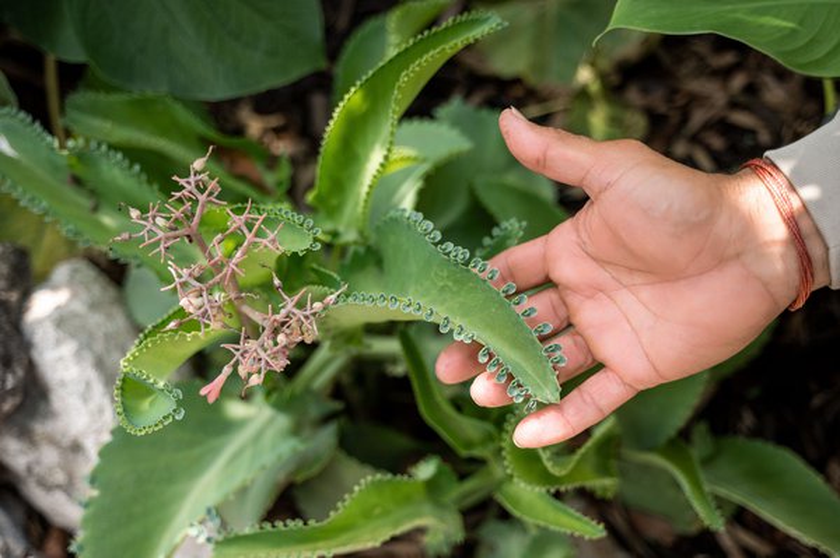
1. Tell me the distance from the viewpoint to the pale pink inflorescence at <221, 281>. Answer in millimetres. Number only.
589
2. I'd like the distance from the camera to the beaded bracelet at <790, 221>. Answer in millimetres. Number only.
630
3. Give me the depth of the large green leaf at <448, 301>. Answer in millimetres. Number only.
585
